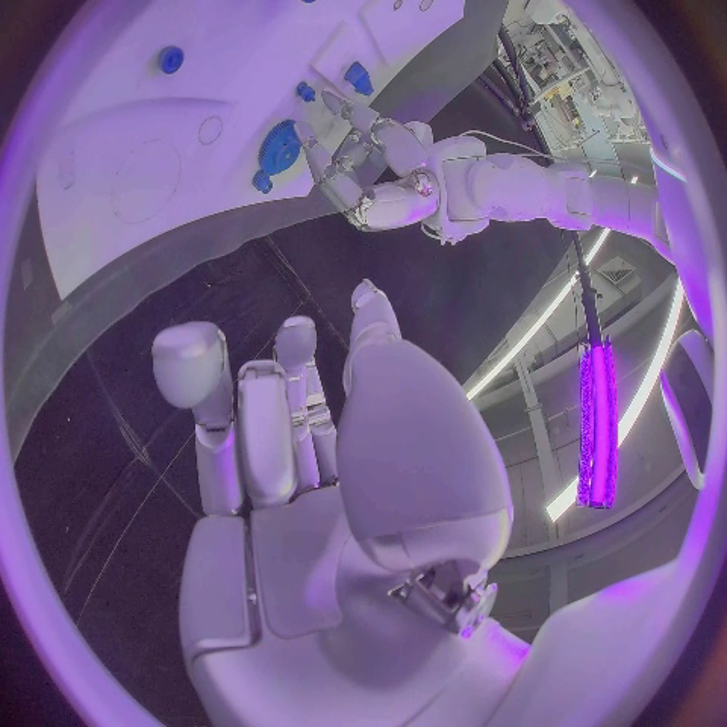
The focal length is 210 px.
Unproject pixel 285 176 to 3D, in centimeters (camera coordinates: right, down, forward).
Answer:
(-10.8, -23.0, 25.6)

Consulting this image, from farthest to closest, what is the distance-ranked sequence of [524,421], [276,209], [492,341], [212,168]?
[524,421] > [492,341] > [276,209] > [212,168]

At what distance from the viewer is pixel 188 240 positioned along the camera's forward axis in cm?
18.3

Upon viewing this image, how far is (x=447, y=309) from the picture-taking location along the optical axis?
87.6 centimetres

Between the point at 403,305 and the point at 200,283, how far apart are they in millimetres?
832

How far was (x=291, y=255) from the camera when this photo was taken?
2.742 ft

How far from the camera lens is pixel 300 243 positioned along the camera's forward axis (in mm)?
812

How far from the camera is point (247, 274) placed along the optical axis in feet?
2.414

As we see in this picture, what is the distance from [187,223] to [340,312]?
2.582 feet

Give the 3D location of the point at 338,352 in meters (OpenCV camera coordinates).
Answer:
(-0.080, -0.041, 0.963)

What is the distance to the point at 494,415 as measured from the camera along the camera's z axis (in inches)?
98.31

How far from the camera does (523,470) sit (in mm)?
1792

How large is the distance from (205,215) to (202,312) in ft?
1.848

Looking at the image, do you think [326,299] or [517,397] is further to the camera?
[517,397]

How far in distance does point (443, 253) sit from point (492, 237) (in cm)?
24.0

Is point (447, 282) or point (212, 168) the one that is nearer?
point (212, 168)

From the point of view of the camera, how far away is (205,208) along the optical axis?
17.1 centimetres

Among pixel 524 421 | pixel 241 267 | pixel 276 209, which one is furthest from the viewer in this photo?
pixel 524 421

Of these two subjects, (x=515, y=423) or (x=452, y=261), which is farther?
(x=515, y=423)

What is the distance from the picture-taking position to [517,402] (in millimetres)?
2277

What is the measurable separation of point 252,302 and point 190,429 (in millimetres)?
448

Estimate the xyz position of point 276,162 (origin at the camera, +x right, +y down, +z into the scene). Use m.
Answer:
(-0.093, -0.189, 0.188)

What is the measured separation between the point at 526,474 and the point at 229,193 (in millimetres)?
2870
